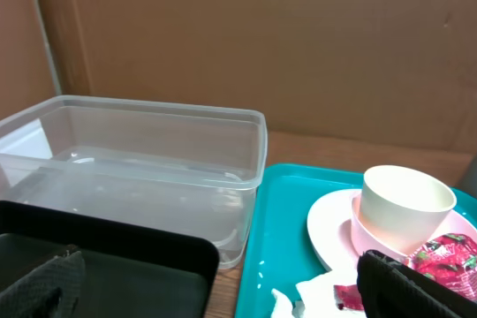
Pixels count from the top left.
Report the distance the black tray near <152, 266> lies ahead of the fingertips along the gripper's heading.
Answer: Roughly 0.147 m.
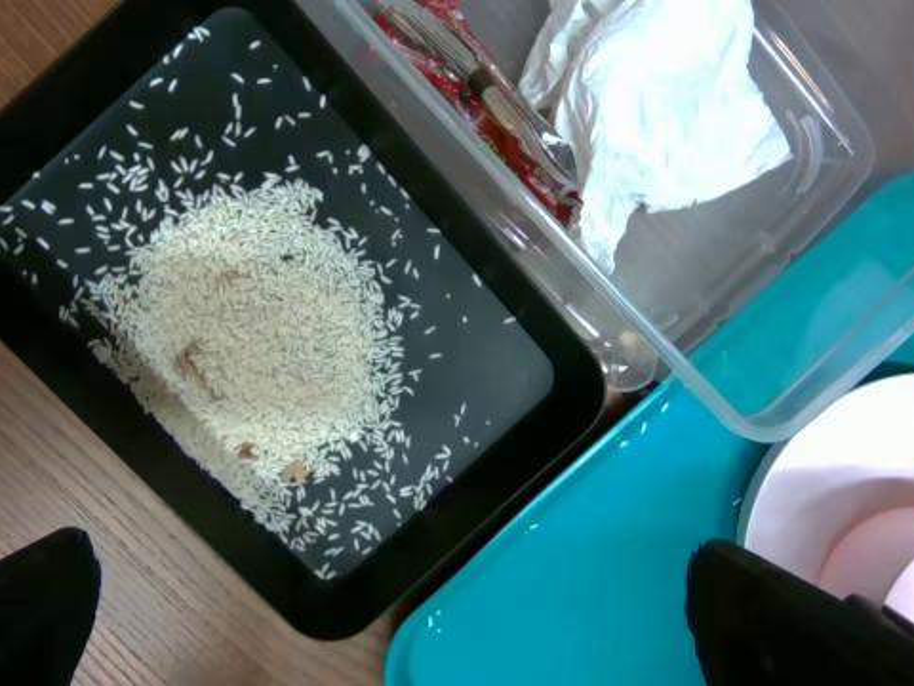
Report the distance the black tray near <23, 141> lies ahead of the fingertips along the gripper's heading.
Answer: Roughly 0.213 m.
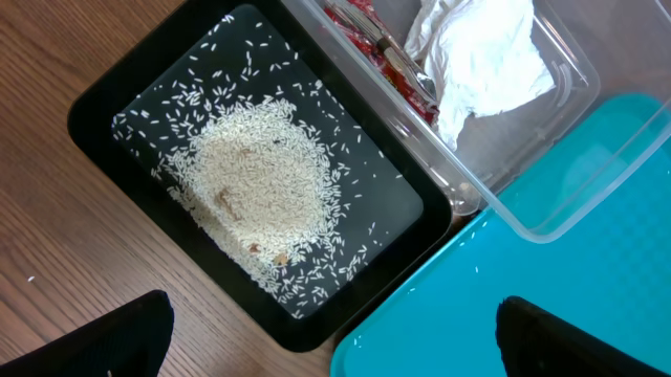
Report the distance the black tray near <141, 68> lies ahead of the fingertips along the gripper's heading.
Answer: Roughly 0.215 m.
